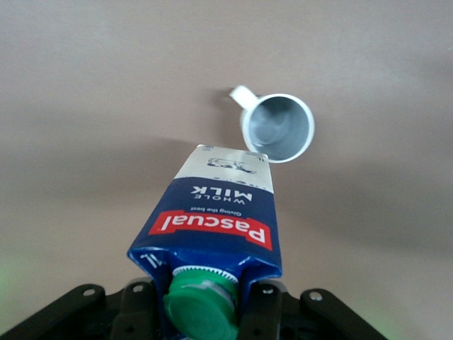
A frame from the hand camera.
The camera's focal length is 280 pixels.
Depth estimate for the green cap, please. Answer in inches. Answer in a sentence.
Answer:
Measured from the camera, the green cap is 4.0 inches away.
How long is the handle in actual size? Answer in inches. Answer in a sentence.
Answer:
The object referred to as the handle is roughly 1.5 inches long.
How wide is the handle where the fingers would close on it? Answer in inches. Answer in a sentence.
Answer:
The handle has a width of 1.0 inches.
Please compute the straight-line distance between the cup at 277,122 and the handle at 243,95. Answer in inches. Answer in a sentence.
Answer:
The handle at 243,95 lies at a distance from the cup at 277,122 of about 2.6 inches.
